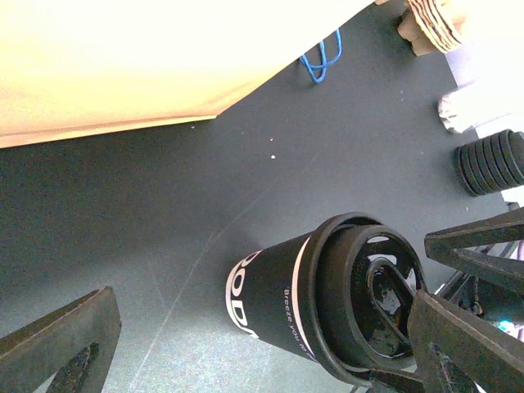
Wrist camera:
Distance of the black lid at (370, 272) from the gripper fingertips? 0.079 m in a straight line.
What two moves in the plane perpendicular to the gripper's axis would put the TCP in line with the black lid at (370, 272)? Shift 0.051 m right and 0.028 m down.
